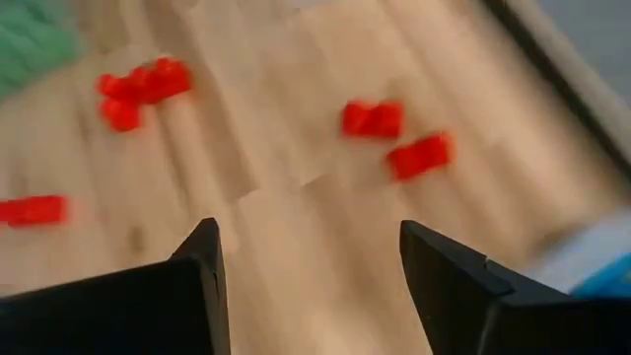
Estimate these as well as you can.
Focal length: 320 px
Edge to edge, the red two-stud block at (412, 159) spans 1.2 inches.
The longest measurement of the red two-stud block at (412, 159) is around 2.3 inches.
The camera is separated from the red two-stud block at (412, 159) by 12.3 inches.
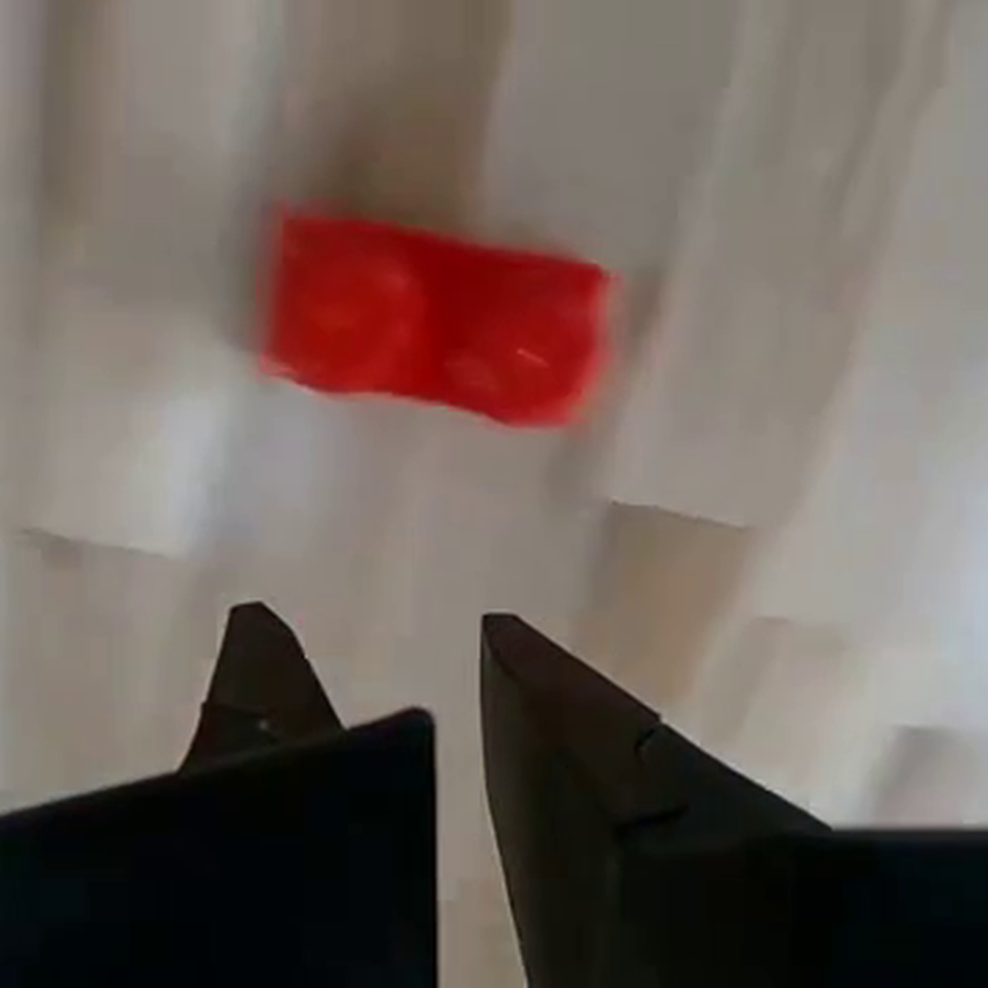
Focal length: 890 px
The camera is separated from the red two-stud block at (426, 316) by 6.4 inches.
